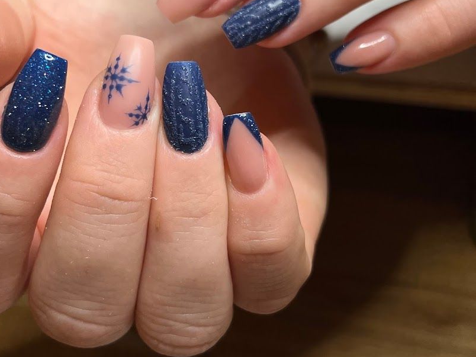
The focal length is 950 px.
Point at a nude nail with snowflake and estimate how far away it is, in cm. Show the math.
Pixel: (128, 84)
Endpoints: (120, 128), (137, 36)
Apparent size = sqrt((137 - 120)^2 + (128 - 36)^2) = 94 px
Physical size ≈ 1.8 cm
Distance = focal length * physical size / apparent size = 950 * 1.8 / 94 = 18.2 cm
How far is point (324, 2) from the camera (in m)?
0.194
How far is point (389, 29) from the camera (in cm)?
19.8
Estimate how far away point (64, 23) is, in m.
0.211
